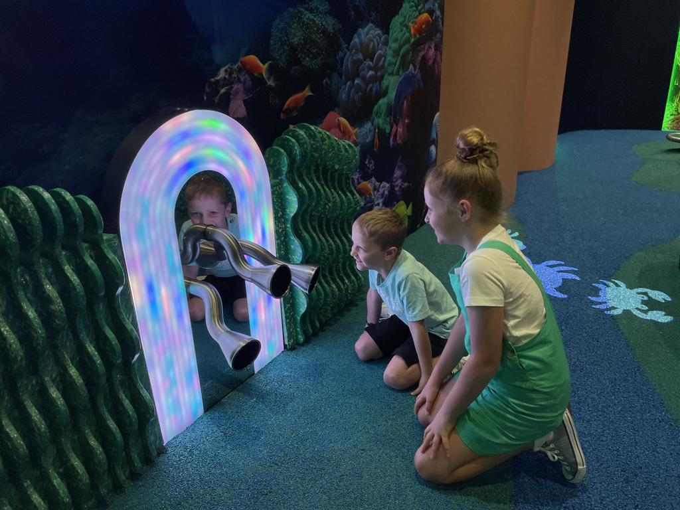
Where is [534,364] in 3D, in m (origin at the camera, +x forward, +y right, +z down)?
(1.42, 0.51, 0.29)

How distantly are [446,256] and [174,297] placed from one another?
190cm

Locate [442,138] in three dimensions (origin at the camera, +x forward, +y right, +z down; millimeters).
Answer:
(3717, 706, -802)

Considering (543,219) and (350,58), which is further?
(543,219)

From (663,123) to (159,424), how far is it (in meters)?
7.65

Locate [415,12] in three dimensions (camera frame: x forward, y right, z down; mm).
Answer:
(3109, 434, -1393)

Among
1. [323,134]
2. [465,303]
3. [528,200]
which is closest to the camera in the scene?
[465,303]

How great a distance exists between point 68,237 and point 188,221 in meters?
0.41

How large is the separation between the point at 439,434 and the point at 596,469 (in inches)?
18.6

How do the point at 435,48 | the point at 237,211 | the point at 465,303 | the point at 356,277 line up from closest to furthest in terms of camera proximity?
the point at 465,303, the point at 237,211, the point at 356,277, the point at 435,48

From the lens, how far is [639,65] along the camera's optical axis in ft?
23.0

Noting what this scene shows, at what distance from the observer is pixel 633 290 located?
2625mm

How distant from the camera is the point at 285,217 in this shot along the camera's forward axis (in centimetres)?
204

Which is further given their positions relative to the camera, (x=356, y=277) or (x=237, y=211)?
(x=356, y=277)

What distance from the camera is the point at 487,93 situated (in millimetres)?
3531

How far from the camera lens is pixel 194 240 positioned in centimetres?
154

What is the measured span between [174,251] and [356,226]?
637 millimetres

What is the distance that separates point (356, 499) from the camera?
146 centimetres

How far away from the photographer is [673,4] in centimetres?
675

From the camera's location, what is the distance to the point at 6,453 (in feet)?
3.87

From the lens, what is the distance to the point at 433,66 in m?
3.43

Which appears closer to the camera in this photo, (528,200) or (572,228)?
(572,228)

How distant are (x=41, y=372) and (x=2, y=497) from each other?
0.27 m
